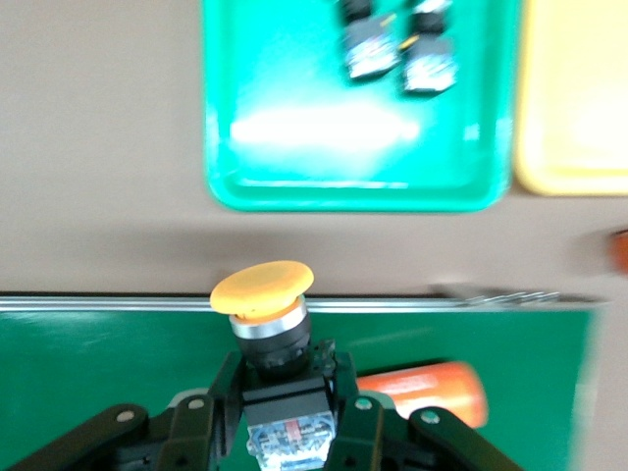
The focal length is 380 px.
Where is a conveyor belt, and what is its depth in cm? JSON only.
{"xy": [89, 373], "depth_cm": 27.2}
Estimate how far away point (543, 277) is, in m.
0.367
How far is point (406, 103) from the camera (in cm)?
33.3
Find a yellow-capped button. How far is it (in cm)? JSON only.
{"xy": [263, 290], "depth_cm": 13.9}
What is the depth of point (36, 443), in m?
0.276
